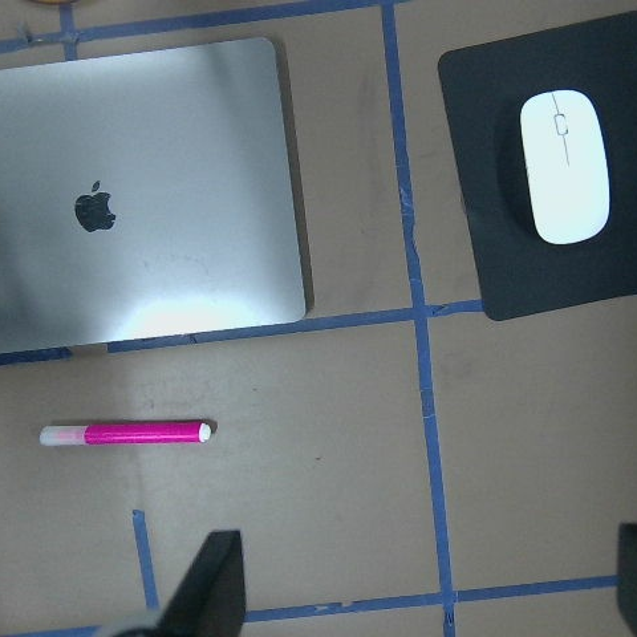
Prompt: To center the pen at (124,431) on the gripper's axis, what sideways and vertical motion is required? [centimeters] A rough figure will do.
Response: left: 22 centimeters / down: 7 centimeters

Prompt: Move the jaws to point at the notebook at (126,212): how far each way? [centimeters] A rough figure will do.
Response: left: 21 centimeters / up: 10 centimeters

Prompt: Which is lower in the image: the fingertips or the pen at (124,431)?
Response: the fingertips

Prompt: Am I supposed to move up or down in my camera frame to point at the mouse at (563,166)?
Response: up

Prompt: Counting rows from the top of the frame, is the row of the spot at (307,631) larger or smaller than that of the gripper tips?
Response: larger

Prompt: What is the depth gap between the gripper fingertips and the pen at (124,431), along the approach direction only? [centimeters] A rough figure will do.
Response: 32 centimeters

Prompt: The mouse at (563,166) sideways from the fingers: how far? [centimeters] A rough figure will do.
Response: right: 12 centimeters

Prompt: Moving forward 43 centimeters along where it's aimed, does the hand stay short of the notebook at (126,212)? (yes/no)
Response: no

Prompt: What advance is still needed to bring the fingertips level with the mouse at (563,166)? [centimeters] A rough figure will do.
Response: 31 centimeters

